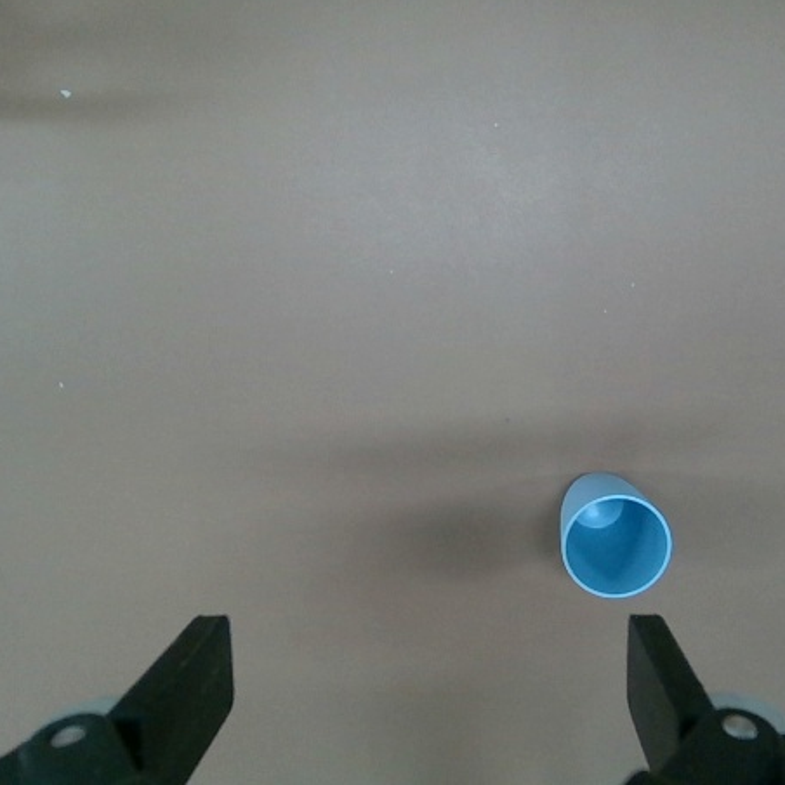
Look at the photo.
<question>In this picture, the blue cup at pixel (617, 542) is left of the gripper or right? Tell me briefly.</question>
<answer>Measured against the claw, the blue cup at pixel (617, 542) lies right.</answer>
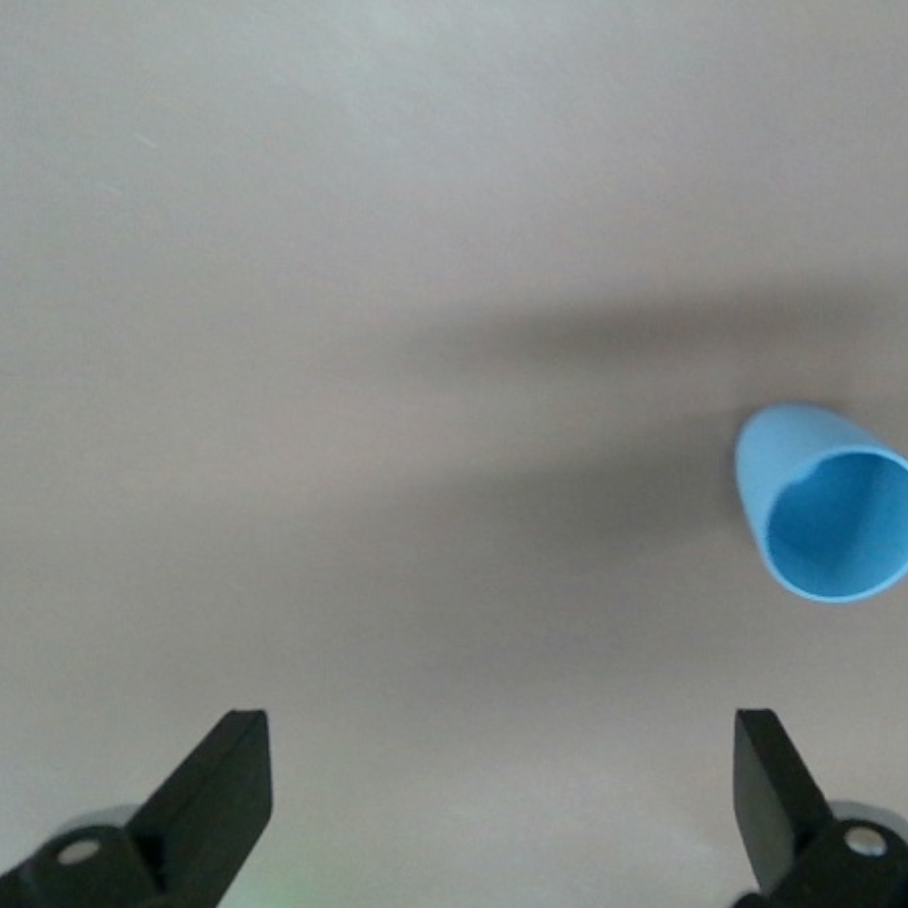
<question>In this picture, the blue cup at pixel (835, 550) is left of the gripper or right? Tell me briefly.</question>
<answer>Measured against the claw, the blue cup at pixel (835, 550) lies right.</answer>
